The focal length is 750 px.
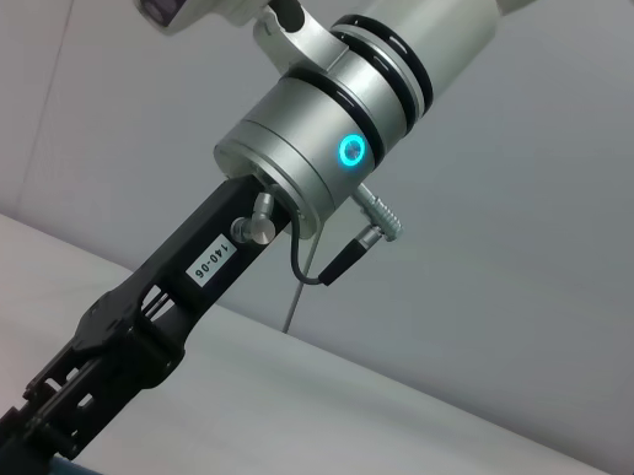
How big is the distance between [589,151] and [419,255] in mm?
206

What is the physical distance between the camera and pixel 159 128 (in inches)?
35.88

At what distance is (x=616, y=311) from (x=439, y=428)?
0.233m

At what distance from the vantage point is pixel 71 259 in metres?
0.870

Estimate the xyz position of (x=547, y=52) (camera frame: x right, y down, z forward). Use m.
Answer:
(0.239, -0.193, 0.798)

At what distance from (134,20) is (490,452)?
0.637m

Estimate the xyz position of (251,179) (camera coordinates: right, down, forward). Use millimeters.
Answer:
(-32, -28, 361)

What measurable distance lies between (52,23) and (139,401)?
584 mm

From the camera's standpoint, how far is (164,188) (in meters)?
0.914

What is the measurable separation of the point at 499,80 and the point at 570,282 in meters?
0.229

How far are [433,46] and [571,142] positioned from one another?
18.48 inches

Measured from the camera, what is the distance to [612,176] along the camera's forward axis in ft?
2.602

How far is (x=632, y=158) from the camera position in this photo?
788 mm

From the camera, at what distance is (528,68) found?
80.3cm

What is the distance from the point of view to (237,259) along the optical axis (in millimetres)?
357

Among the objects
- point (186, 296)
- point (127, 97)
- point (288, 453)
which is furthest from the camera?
point (127, 97)

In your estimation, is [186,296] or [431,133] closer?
[186,296]

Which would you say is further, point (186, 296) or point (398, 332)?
point (398, 332)

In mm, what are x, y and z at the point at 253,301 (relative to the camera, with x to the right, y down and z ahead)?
(-76, 77, 891)

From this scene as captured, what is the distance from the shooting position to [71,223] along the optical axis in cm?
94.8

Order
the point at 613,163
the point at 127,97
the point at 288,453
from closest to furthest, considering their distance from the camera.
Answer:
the point at 288,453, the point at 613,163, the point at 127,97

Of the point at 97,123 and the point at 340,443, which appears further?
the point at 97,123

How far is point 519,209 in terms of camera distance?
2.675ft
